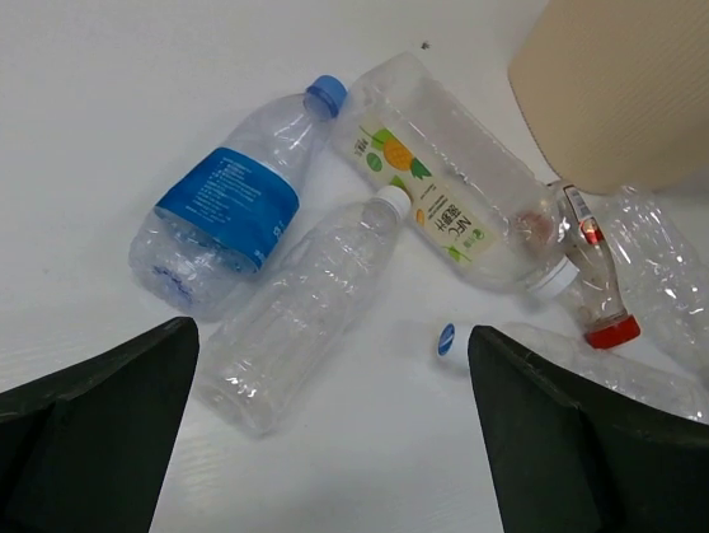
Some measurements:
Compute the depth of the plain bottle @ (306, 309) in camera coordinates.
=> about 14 inches
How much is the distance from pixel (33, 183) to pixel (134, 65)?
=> about 5 inches
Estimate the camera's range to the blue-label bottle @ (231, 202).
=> about 13 inches
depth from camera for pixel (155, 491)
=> about 5 inches
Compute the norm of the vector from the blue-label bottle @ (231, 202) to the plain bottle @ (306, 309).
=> about 4 inches
